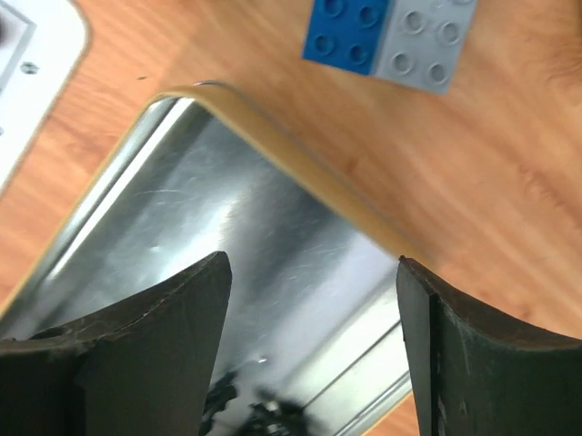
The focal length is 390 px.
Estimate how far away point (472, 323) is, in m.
0.08
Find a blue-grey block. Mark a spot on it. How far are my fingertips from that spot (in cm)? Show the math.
Where the fingertips would meet: at (311, 263), depth: about 14.9 cm
Blue-grey block: at (428, 23), depth: about 15.7 cm
Forward = object depth - fingertip depth = 15.7 - 14.9 = 0.8 cm
Right of the fingertips: about 4.7 cm
Down from the fingertips: about -9.6 cm
Total distance = sqrt(forward^2 + right^2 + down^2) = sqrt(0.8^2 + 4.7^2 + (-9.6)^2) = 10.7 cm
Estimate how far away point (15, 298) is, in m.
0.23
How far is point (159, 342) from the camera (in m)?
0.09
